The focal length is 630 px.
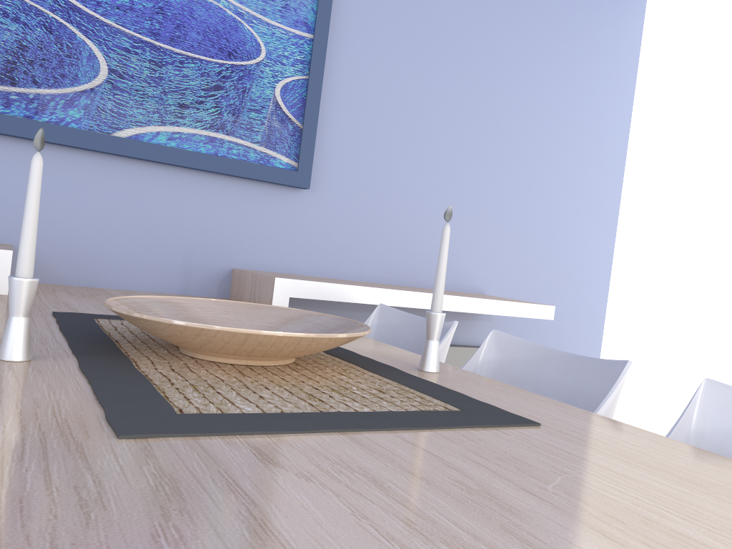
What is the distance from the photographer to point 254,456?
25.2 inches

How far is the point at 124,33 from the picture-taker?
218cm

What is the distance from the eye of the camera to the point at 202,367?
105cm

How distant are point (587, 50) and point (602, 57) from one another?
0.12 m

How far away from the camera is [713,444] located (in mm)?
1133

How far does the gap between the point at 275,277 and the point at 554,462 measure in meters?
1.51

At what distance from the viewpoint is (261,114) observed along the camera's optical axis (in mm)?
2443

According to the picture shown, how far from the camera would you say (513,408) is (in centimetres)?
104

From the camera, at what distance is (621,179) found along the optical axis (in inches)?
140

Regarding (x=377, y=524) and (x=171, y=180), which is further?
(x=171, y=180)

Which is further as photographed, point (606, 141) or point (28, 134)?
point (606, 141)

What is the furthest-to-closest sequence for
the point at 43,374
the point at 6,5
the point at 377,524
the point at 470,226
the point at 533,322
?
the point at 533,322
the point at 470,226
the point at 6,5
the point at 43,374
the point at 377,524

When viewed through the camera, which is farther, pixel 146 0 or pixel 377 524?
pixel 146 0

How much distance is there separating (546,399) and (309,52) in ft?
6.05

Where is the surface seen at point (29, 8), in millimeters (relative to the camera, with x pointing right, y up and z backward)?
(-1082, 857, -2040)

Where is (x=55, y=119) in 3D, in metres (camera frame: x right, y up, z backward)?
(-1.03, 0.51, -2.10)

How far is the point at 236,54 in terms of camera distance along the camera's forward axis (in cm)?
238

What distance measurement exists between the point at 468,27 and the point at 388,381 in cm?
232

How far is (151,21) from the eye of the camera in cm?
222

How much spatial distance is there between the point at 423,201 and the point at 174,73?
3.97ft

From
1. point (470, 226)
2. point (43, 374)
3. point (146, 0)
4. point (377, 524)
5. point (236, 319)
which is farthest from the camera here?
point (470, 226)

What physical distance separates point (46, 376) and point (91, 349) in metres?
0.21

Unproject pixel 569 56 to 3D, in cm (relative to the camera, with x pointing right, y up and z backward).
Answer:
(106, 113, -330)
